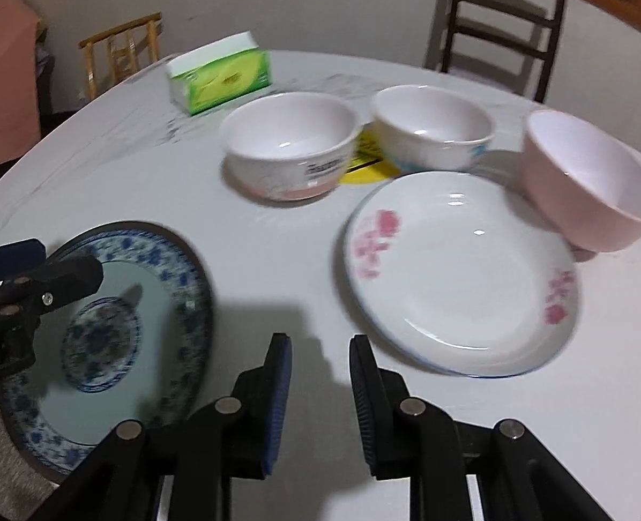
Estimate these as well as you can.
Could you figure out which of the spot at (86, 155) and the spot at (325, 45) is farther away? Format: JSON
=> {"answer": "spot at (325, 45)"}
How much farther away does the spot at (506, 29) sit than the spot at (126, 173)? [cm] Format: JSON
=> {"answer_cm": 41}
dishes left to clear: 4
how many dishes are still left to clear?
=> There are 4 dishes left to clear.
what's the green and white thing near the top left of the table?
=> It's a pack of tissues.
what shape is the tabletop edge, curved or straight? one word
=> Curved
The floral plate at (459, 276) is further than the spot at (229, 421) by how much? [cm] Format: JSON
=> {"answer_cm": 15}
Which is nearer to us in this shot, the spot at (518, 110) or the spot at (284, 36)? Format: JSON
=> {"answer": "spot at (518, 110)"}
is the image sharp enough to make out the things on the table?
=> Yes, reasonably sharp
